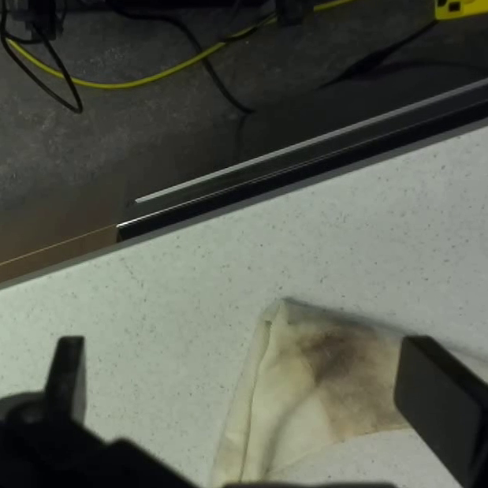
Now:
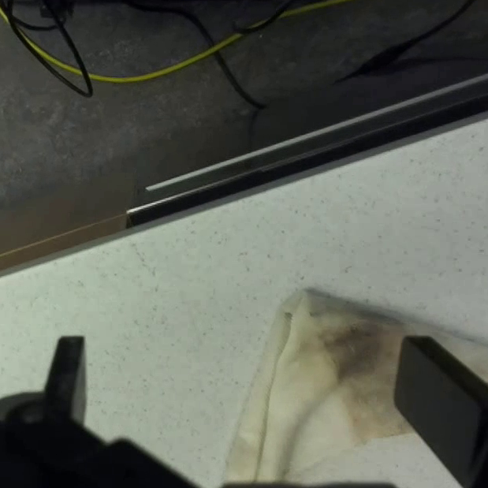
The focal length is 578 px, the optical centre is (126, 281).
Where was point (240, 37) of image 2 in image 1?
[226, 44]
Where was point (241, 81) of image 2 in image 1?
[229, 86]
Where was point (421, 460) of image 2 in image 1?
[396, 456]
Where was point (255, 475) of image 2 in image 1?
[241, 473]
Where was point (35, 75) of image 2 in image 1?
[27, 82]
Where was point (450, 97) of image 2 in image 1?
[419, 115]
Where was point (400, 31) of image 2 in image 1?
[384, 35]
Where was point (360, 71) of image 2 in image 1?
[345, 75]
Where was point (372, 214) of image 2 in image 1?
[344, 228]
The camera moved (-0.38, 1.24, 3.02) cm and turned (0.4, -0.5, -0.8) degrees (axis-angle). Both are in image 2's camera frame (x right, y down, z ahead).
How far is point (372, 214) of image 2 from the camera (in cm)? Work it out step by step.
In image 1: (344, 228)
Lens distortion: small
Without the rotation = (344, 228) rotated by (-0.4, 0.5, 0.8) degrees = (350, 235)
Parallax in x = 350 - 372 = -22 px
Pixels from centre = 350 - 126 = 224 px
Depth = (focal length * move right - pixels from centre * move ahead) / parallax = (578 * (-0.38) - 224 * 3.02) / (-22) = (-219.64 - 676.48) / (-22) = -896.12 / (-22) = 40.7 cm
